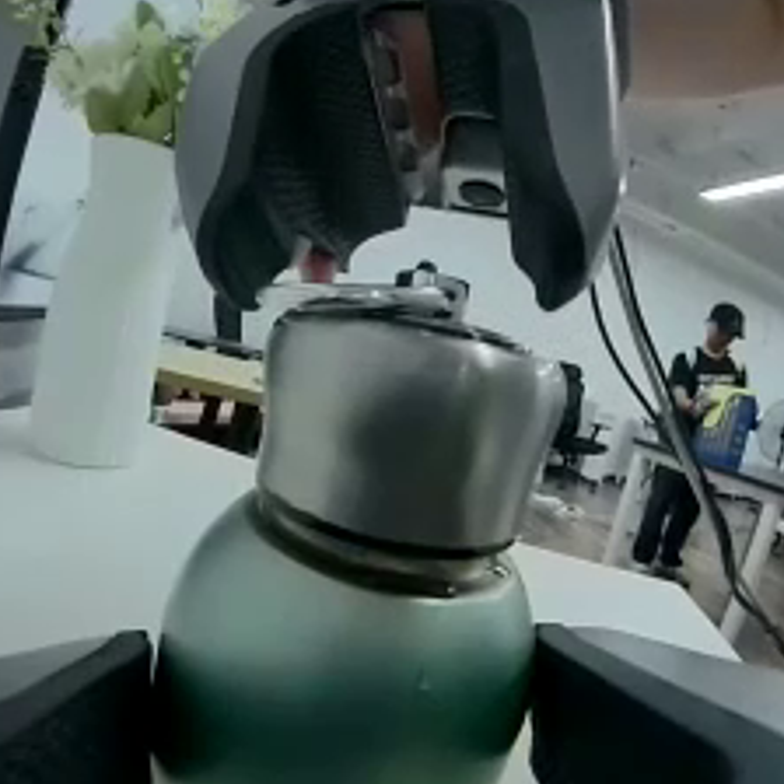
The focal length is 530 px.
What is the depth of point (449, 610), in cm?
8.4
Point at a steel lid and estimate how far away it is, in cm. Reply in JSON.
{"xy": [414, 421], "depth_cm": 8.4}
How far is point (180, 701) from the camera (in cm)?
8.7
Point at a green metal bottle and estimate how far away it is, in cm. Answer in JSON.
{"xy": [334, 750], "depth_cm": 7.7}
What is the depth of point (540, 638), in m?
0.096
